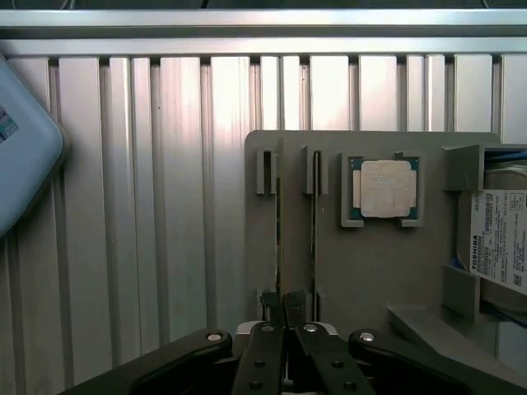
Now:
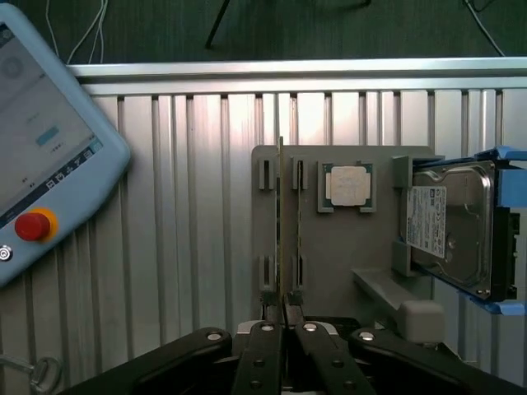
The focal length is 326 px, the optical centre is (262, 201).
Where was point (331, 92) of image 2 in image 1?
[358, 56]
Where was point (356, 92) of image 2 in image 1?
[394, 56]
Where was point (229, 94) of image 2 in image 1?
[212, 56]
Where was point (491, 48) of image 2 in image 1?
hidden
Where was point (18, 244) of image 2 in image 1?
out of view
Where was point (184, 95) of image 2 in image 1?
[146, 58]
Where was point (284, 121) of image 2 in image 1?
[291, 96]
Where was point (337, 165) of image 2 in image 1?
[369, 159]
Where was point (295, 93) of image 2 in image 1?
[307, 56]
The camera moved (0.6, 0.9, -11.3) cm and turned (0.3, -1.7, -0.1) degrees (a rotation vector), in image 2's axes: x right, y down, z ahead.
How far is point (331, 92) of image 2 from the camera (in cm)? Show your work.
Match in image 1: (358, 56)
Lens distortion: small
Corrected for the turn = (358, 56) rotated by (-0.3, 1.7, 0.1) degrees = (369, 57)
Shift in x = 369 − 331 = 38 px
Pixels from centre = 369 − 262 = 107 px
Depth = (focal length × move right − pixels from centre × move ahead) / shift = (326 × 0.6 − 107 × (-11.3)) / 38 = (195.6 − (-1209.1)) / 38 = 1404.7 / 38 = 37.0 cm
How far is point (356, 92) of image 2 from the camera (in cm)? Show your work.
Match in image 1: (394, 56)
Lens distortion: small
Corrected for the turn = (394, 56) rotated by (-0.3, 1.7, 0.1) degrees = (405, 56)
Shift in x = 405 − 356 = 49 px
Pixels from centre = 405 − 262 = 143 px
Depth = (focal length × move right − pixels from centre × move ahead) / shift = (326 × 0.6 − 143 × (-11.3)) / 49 = (195.6 − (-1615.9)) / 49 = 1811.5 / 49 = 37.0 cm
